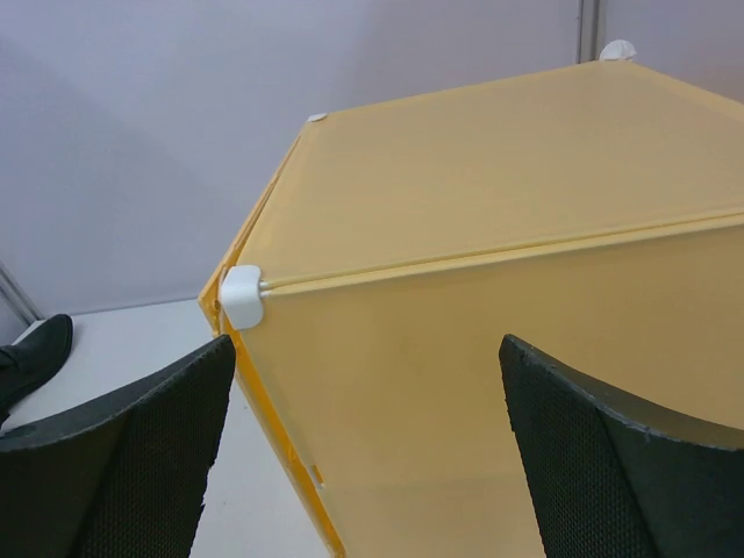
**Question:** How far in front of the tool tip does the white corner connector at <241, 302> sit along the gripper's axis, ignoring sideways offset? In centimetres, please. Round it. Answer in a sentence.
**Answer:** Only counting the approach direction, the white corner connector at <241, 302> is forward of the fingertip plane by 7 centimetres.

**Question:** Is the tool tip left of the white corner connector at <241, 302>?
**Answer:** no

